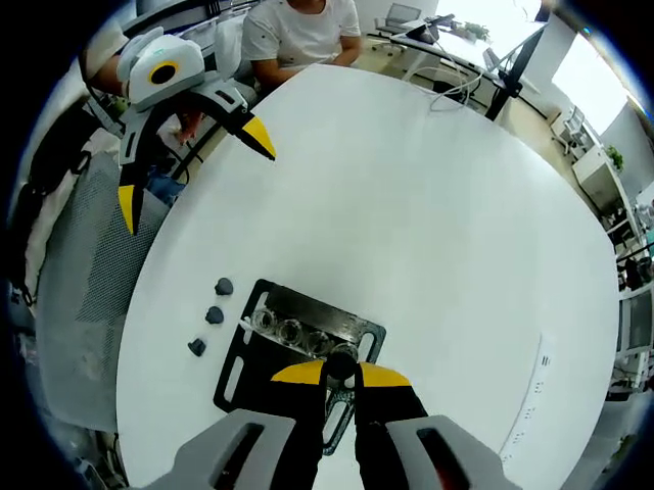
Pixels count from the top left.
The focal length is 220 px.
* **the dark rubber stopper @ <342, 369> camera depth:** 113 millimeters
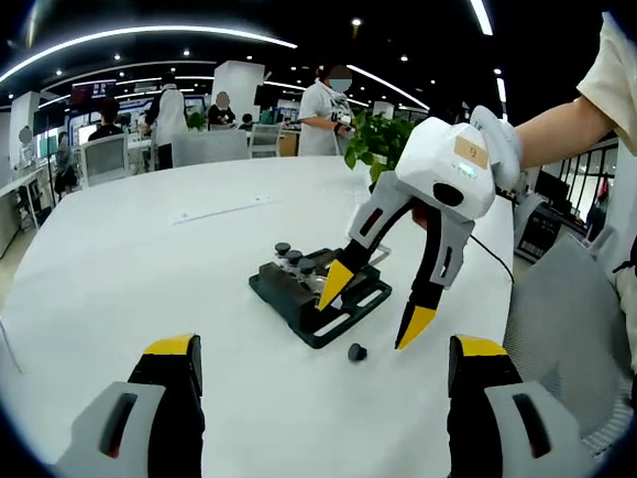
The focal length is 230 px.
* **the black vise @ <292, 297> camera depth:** 226 millimeters
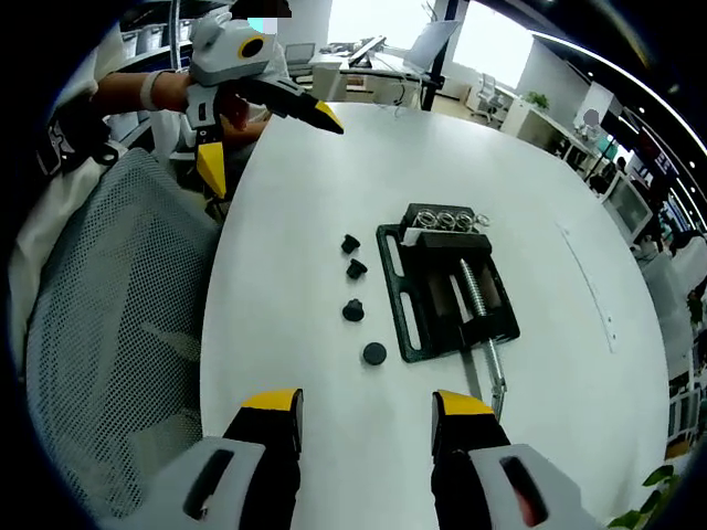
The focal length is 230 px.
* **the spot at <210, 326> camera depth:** 182 millimeters
